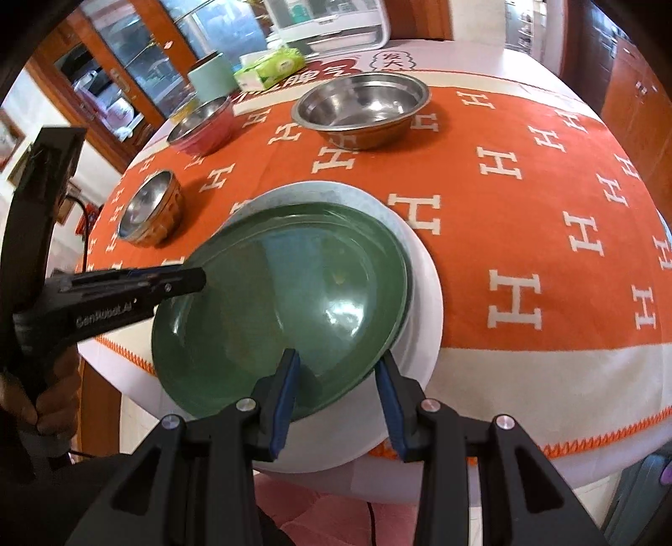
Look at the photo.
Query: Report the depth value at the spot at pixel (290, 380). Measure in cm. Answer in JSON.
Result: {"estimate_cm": 9.7}
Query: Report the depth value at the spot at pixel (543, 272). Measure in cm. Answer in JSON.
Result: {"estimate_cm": 15.3}
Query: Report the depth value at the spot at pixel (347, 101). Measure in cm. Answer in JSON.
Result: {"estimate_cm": 26.4}
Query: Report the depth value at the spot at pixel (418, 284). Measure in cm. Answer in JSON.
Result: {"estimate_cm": 15.8}
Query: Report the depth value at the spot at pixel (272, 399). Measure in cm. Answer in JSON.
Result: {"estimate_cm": 8.1}
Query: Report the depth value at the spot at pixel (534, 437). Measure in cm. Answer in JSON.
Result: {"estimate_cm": 11.4}
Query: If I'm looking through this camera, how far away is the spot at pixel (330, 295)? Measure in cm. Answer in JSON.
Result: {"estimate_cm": 14.6}
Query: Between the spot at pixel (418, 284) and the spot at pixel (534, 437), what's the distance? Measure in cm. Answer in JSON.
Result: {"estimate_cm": 13.9}
